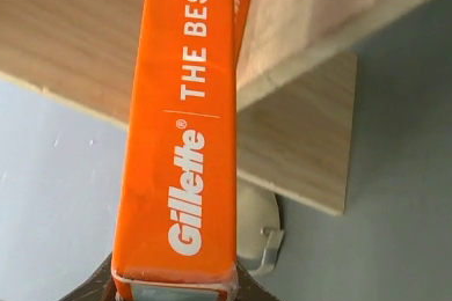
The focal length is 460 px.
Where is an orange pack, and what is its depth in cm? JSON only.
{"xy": [174, 270], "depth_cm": 8.5}
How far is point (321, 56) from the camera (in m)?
0.242
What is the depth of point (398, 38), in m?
0.490
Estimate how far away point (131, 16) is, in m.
0.392
